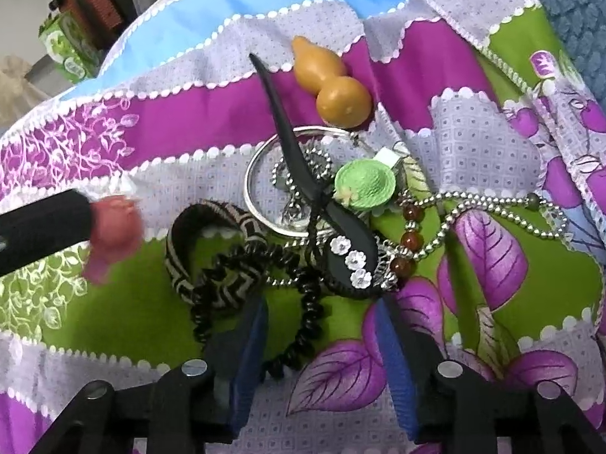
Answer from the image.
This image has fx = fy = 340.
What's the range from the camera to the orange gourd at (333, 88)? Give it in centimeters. From the viewpoint of this photo, the orange gourd at (333, 88) is 16.0 centimeters away.
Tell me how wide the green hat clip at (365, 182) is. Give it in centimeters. The width of the green hat clip at (365, 182) is 2.7 centimeters.
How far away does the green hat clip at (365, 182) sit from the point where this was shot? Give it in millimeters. Relative to the camera, the green hat clip at (365, 182) sits at a depth of 140 millimeters.
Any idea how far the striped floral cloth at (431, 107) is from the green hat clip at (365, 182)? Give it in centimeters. Going straight from the striped floral cloth at (431, 107) to the green hat clip at (365, 182) covers 5.2 centimeters.
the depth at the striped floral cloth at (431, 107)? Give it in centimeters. From the lens, the striped floral cloth at (431, 107) is about 14.9 centimeters away.
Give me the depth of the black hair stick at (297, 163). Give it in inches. Relative to the camera, the black hair stick at (297, 163) sits at a depth of 5.9 inches.
